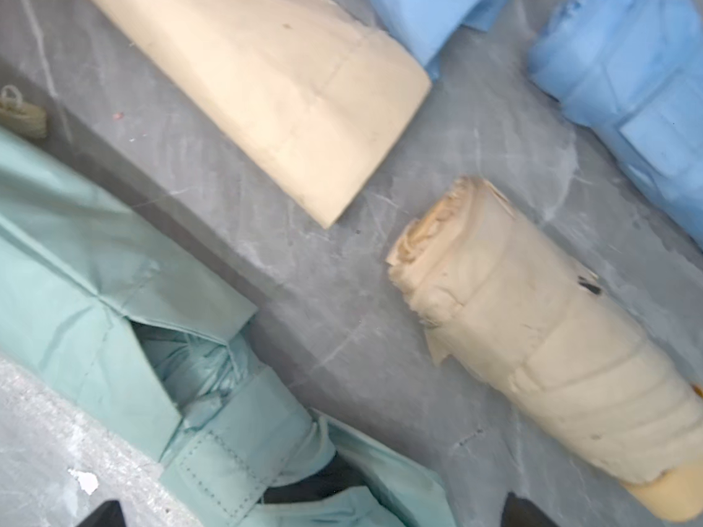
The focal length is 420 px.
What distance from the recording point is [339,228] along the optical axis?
19.7 centimetres

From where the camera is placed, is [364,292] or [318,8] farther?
[364,292]

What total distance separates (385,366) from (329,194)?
0.258ft

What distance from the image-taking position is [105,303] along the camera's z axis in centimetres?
12.9

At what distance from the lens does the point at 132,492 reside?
0.169m

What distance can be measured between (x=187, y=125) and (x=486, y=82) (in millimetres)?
146

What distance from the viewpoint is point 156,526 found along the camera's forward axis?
0.169 meters

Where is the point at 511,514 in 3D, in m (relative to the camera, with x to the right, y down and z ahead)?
(0.035, 0.052, 0.093)

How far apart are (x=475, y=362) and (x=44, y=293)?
0.513 ft

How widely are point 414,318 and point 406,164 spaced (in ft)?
0.226

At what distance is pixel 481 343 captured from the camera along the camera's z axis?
0.162m

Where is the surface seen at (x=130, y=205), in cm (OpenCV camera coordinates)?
(-10.0, -2.4, 18.1)

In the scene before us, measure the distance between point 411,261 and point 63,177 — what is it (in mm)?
135

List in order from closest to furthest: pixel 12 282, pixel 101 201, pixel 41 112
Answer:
pixel 12 282 → pixel 101 201 → pixel 41 112

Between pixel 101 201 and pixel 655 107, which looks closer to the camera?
pixel 101 201

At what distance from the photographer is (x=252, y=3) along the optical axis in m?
0.159

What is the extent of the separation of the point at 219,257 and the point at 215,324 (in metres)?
0.048

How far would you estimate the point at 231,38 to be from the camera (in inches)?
6.15

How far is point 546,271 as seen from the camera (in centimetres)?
16.0

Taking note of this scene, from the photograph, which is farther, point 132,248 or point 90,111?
point 90,111

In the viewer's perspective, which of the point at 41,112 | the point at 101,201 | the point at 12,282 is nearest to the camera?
the point at 12,282

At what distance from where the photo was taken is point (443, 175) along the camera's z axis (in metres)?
0.208

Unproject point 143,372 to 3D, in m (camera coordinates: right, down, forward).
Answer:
(-0.068, 0.033, 0.128)
